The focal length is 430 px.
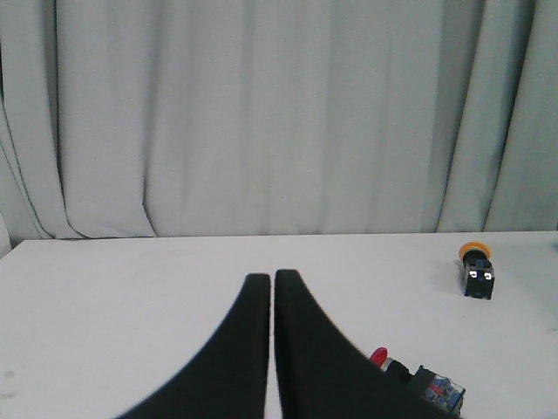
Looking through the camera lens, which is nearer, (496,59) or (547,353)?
(547,353)

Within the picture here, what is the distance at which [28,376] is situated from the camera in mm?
404

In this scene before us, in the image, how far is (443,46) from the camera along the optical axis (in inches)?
23.39

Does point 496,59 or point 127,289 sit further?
point 496,59

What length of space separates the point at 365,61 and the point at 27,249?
0.561 meters

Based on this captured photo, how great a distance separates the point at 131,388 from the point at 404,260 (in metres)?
0.394

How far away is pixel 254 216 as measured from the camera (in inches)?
26.49

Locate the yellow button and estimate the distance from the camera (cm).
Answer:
(477, 267), 52.5 cm

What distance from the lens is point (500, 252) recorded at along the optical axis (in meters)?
0.638

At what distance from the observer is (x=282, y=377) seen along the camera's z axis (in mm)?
85

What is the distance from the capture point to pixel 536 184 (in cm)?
67.0

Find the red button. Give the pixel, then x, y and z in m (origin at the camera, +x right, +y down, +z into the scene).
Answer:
[379,355], at (0.089, 0.147, 0.383)

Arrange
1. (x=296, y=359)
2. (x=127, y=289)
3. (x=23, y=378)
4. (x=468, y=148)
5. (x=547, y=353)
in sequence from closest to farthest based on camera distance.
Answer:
1. (x=296, y=359)
2. (x=23, y=378)
3. (x=547, y=353)
4. (x=127, y=289)
5. (x=468, y=148)

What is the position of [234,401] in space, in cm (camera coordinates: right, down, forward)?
(-0.7, 3.0, 6.2)

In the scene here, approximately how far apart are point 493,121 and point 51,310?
0.643 metres

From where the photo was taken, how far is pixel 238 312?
90 millimetres

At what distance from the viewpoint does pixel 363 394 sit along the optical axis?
0.210 feet

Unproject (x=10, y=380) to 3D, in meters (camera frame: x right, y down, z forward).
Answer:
(-0.251, 0.177, 0.400)

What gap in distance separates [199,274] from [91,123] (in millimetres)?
253
